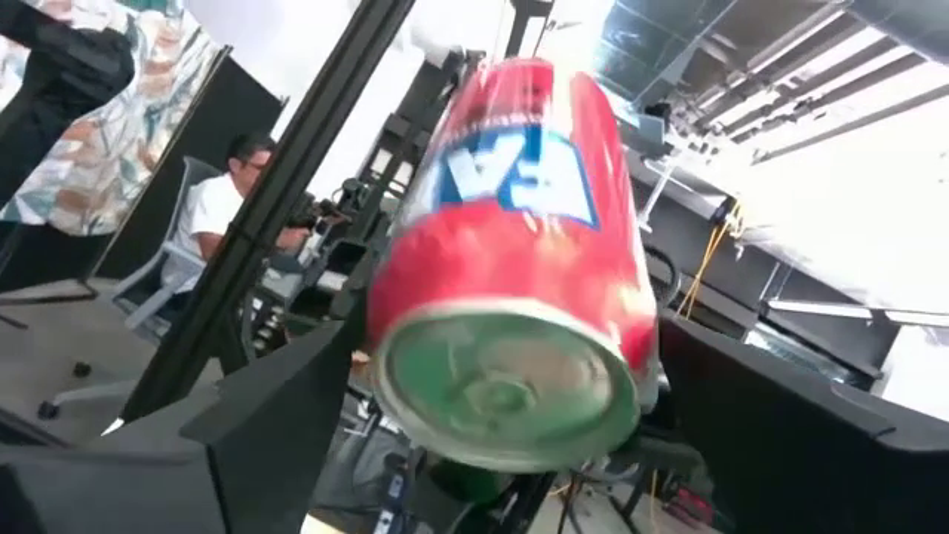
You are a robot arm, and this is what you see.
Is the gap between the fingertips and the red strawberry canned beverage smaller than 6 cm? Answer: yes
